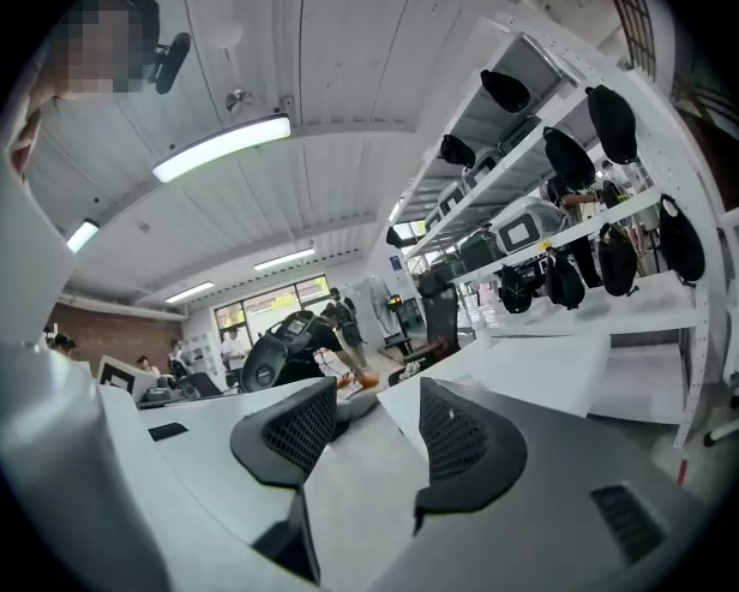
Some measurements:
How far away does the surface at <295, 213> sit from the point where this was shot? Reply in plain English. Answer: The z-distance from the camera to the surface at <295, 213> is 261 centimeters.
Out of the surface at <222, 374> and the surface at <270, 209>, which is closer in? Reply in plain English. Answer: In this photo, of the surface at <222, 374> and the surface at <270, 209>, the one closer to the camera is the surface at <270, 209>.
camera to the surface at <322, 292> distance pls
Reply in plain English. Answer: The surface at <322, 292> appears at a camera distance of 472 centimeters.
